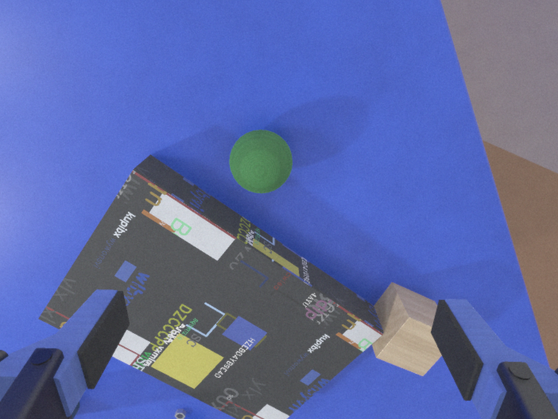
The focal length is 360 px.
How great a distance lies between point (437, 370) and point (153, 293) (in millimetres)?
278

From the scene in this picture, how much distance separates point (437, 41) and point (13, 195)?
32.6cm

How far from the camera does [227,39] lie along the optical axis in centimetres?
23.6

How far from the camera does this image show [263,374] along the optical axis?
31.0cm

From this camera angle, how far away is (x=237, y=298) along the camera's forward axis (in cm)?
27.7

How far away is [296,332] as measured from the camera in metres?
0.291

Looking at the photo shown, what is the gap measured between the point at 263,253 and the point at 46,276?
19.4 centimetres

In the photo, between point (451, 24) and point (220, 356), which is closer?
point (220, 356)

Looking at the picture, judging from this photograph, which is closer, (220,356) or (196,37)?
(196,37)

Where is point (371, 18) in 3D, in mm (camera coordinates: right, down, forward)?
(59, -122, 232)

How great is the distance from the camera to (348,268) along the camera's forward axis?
0.308 meters

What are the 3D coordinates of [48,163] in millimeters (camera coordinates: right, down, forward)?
(-171, -34, 269)

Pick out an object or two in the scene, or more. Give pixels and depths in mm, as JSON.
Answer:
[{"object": "block", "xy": [406, 330], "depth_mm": 278}, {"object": "ball", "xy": [261, 161], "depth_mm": 226}, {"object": "nut", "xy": [180, 413], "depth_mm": 371}, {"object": "book", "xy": [215, 300], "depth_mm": 278}]

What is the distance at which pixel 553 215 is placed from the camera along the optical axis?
47.95 inches

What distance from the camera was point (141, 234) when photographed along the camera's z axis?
25.4 centimetres

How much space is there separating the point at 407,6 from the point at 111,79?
0.199 m

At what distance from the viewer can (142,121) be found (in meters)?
0.257

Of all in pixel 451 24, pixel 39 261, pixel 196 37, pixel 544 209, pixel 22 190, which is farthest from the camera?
pixel 544 209
